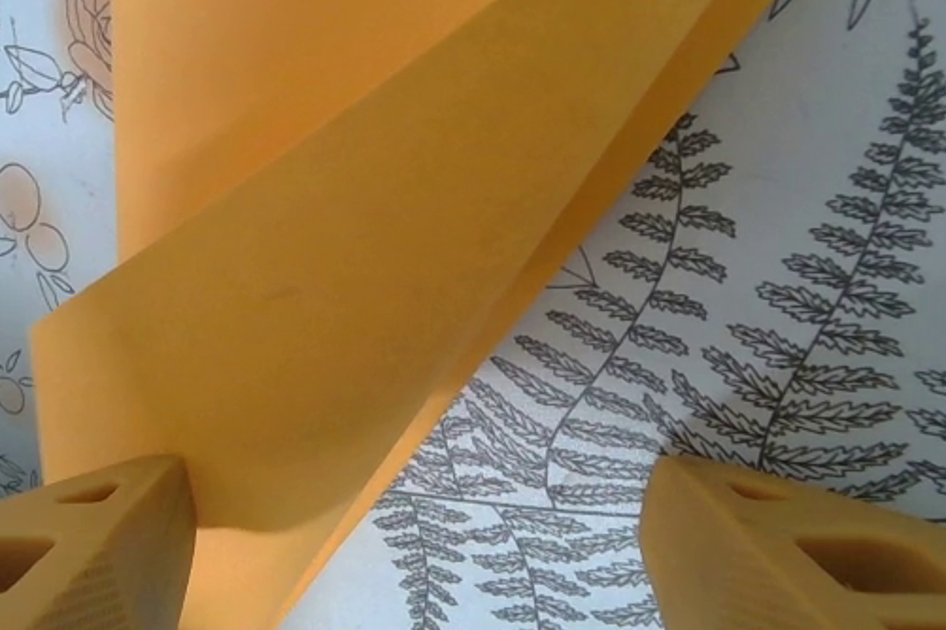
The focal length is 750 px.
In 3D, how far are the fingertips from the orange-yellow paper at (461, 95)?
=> ~53 mm
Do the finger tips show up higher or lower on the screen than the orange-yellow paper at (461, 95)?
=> lower
